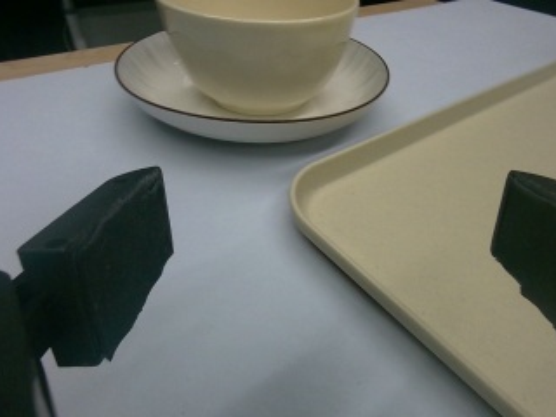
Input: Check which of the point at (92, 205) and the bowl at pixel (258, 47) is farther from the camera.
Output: the bowl at pixel (258, 47)
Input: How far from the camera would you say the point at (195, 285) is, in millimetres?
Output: 160 millimetres
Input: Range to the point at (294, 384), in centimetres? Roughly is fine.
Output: 13 centimetres
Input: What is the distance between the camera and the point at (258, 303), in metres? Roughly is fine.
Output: 0.15 metres
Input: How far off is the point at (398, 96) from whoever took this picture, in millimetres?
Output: 290 millimetres
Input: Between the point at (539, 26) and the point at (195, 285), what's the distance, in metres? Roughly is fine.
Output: 0.50 metres
